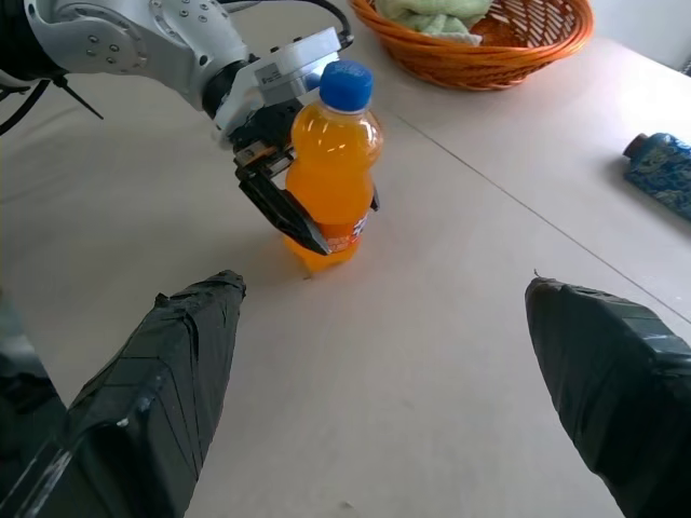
Question: Which one is more distant from the lens: the surface at (477, 242) or the orange bottle at (330, 162)?
Answer: surface at (477, 242)

Question: Which one is more distant from the lens: the surface at (130, 354) or the surface at (651, 292)?
Answer: surface at (651, 292)

Question: Which one is more distant from the lens: the surface at (664, 78) or the surface at (324, 97)?
Answer: surface at (664, 78)

Question: Which one is more distant from the lens: the surface at (534, 209) or the surface at (405, 428)?
Answer: surface at (534, 209)

Question: Length of the straight line joining the surface at (130, 354) and the orange bottle at (330, 162) in cm?
Answer: 17.6

